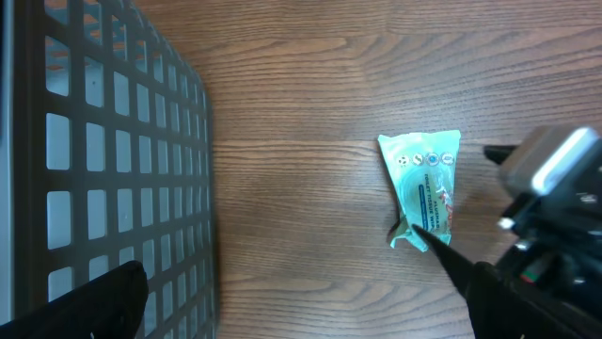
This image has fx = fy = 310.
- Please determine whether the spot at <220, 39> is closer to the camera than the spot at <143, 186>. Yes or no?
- No
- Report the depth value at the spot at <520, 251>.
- 7.3 in
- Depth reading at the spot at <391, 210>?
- 13.6 in
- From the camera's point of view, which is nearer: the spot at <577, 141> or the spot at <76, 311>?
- The spot at <76, 311>
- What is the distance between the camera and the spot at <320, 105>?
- 14.2 in
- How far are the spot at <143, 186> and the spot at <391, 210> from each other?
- 9.9 in
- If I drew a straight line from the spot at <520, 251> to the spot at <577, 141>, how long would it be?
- 2.9 in
